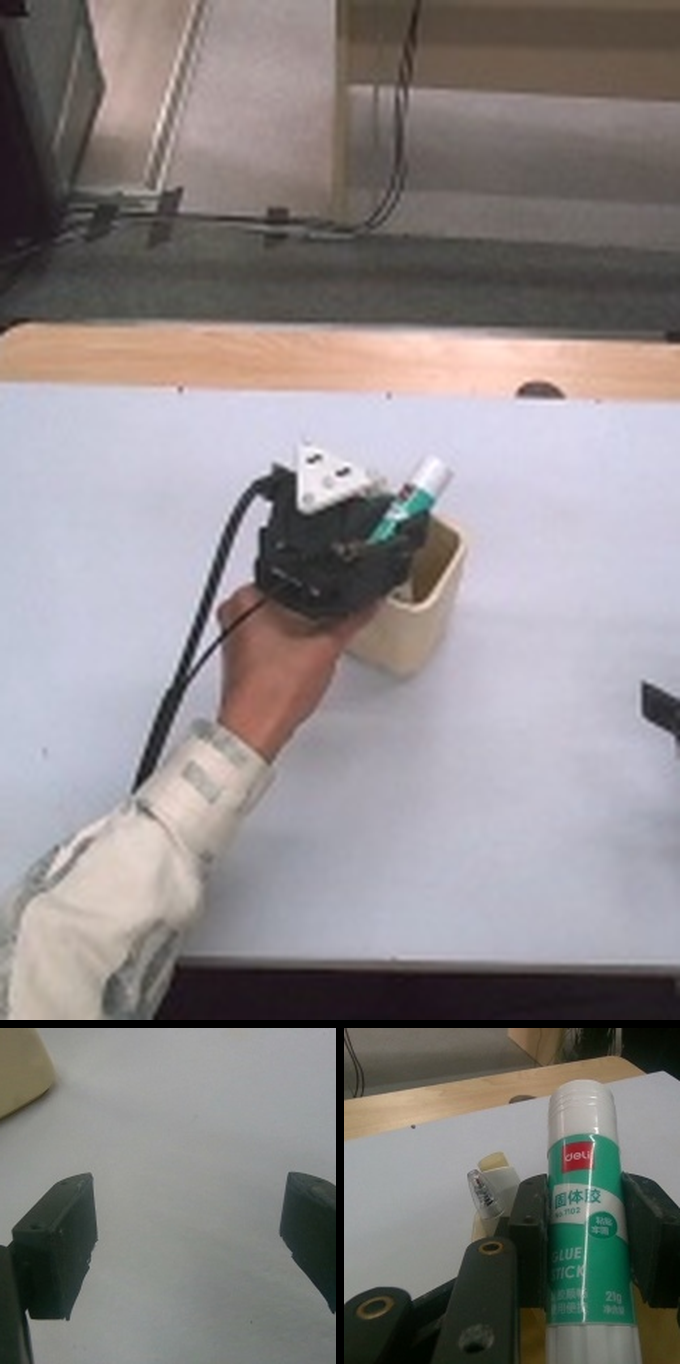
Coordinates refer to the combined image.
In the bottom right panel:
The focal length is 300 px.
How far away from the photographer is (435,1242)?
234 mm

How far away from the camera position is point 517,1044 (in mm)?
2121

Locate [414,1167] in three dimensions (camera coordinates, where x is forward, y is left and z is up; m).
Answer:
(0.284, 0.085, 0.026)

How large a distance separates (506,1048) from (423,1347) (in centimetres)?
224.1

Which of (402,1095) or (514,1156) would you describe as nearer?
(514,1156)

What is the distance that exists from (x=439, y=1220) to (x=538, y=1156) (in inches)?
4.61

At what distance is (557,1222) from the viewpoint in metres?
0.09

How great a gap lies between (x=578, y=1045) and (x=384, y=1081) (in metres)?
1.00

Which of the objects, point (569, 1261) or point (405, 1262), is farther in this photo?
point (405, 1262)

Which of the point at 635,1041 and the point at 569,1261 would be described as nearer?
the point at 569,1261

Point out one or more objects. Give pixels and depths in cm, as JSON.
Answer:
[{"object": "green-and-white glue stick", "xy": [587, 1210], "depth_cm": 9.0}]

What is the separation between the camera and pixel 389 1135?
310 millimetres

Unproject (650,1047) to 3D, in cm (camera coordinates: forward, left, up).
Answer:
(110.8, -53.4, 58.0)

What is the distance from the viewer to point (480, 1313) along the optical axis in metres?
0.06

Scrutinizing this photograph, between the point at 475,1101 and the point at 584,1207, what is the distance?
0.34 m

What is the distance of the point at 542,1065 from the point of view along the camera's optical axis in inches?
73.23

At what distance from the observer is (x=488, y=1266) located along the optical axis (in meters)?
0.07

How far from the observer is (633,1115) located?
14.67 inches
